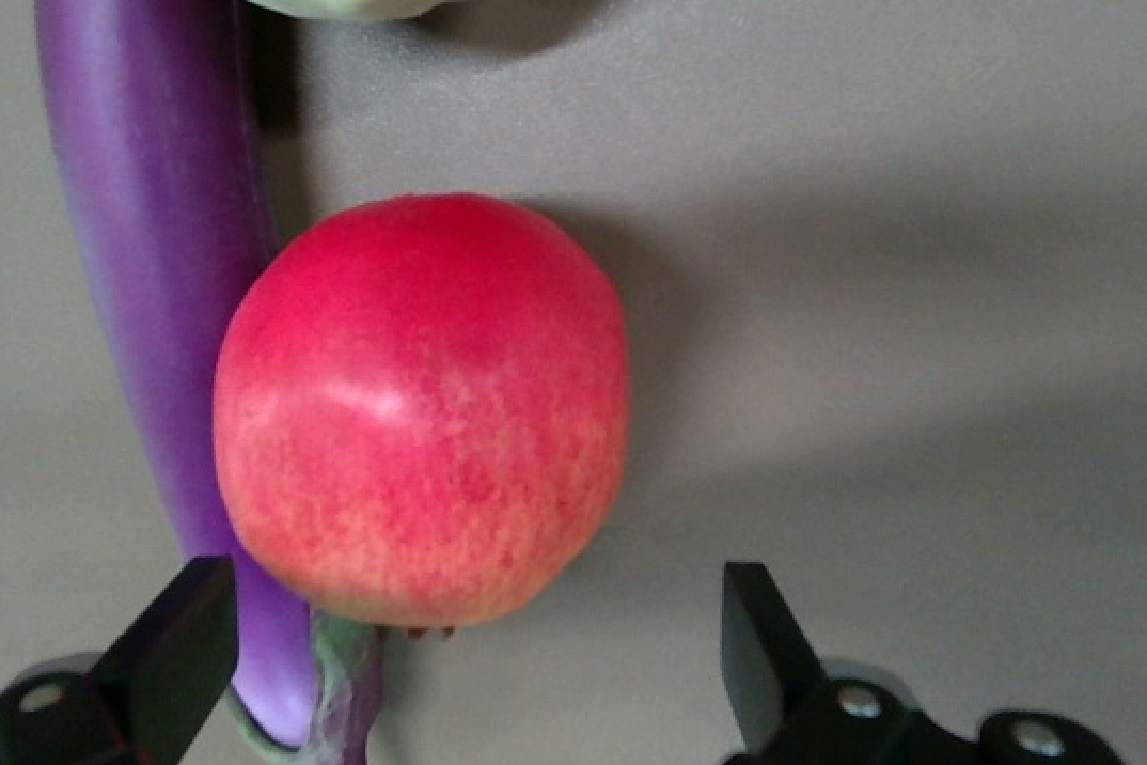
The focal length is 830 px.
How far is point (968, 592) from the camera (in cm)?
18.1
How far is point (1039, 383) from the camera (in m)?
0.168
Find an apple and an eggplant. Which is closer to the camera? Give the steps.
Apple: pixel (423, 381), depth ≈ 12.3 cm
Eggplant: pixel (139, 24), depth ≈ 15.1 cm
Comparison: 12.3 < 15.1
Closer: apple
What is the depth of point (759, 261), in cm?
17.6
